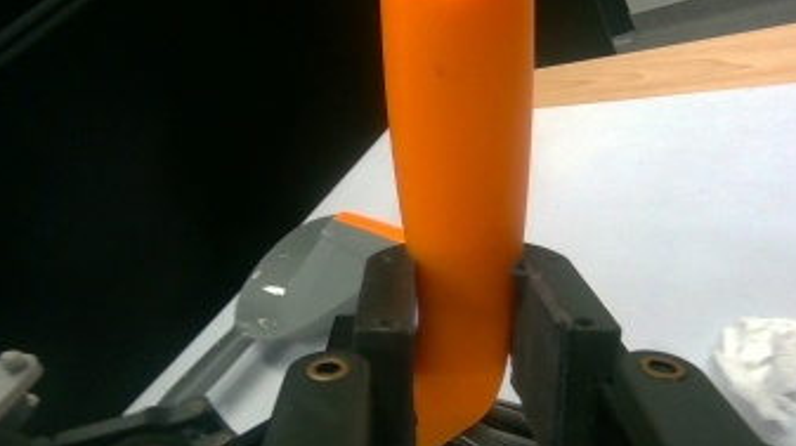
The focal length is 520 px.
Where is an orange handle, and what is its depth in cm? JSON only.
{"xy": [457, 27], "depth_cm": 7.8}
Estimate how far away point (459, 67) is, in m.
0.080
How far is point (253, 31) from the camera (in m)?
0.714
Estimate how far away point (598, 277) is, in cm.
28.4
